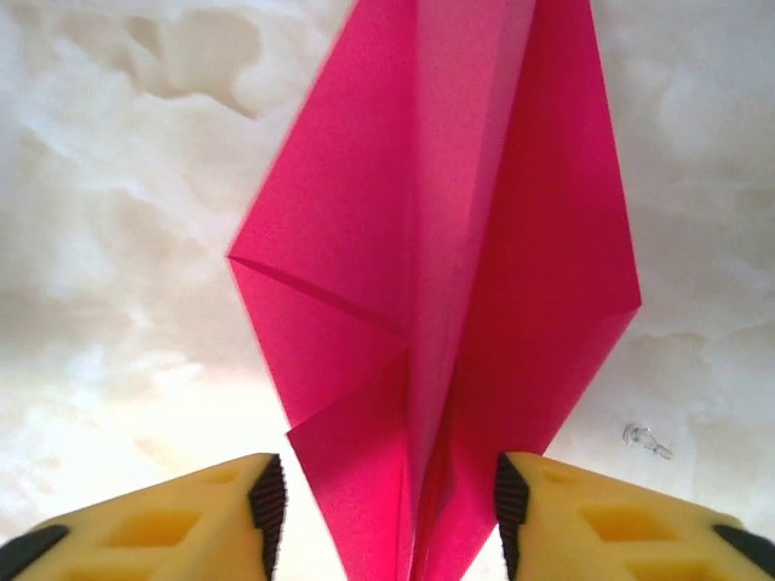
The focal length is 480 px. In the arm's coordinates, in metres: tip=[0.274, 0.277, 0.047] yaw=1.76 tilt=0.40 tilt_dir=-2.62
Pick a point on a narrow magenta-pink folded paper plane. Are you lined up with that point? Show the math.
Narrow magenta-pink folded paper plane: pixel (484, 242)
Where the gripper would land: (406, 420)
Offset right in the image ≈ 0.020 m
Offset up in the image ≈ 0.046 m
Image right, in the arm's axes = (cos(yaw), sin(yaw)) = (cos(1.76), sin(1.76)) = (-0.188, 0.982)
Image up, in the arm's axes = (-sin(yaw), cos(yaw)) = (-0.982, -0.188)
Move = offset right · image right + offset up · image up = 0.020 · (-0.188, 0.982) + 0.046 · (-0.982, -0.188) = (-0.049, 0.011) m
Goal = tip + move = (0.274, 0.277) + (-0.049, 0.011) = (0.225, 0.288) m
Distance to move = √((-0.049)² + 0.011²) = 0.050 m
Lined up (within 0.02 m)? 0.050 ≥ 0.02, so no
